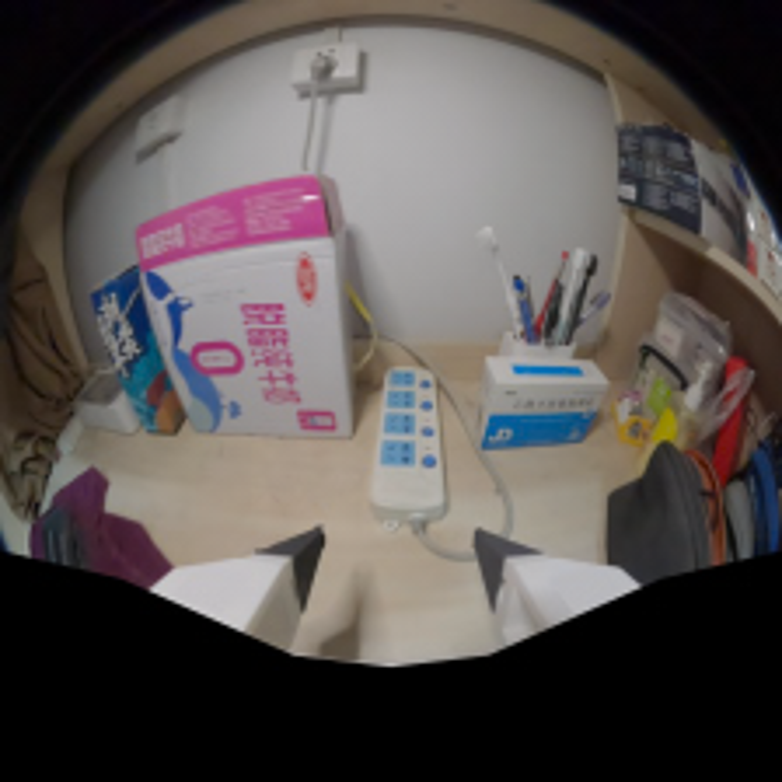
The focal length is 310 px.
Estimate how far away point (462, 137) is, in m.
0.29
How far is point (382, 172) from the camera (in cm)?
32.4
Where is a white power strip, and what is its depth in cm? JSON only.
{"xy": [410, 480], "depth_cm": 27.0}
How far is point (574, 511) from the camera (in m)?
0.26
